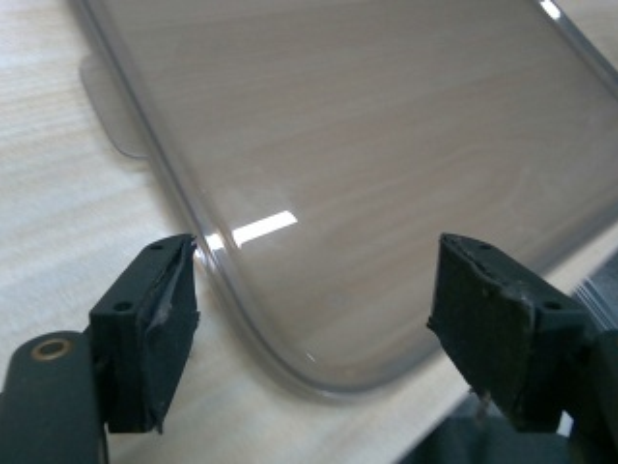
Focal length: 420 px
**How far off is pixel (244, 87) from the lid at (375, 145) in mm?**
59

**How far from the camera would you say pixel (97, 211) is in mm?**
119

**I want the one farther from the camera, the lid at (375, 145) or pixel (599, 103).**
pixel (599, 103)

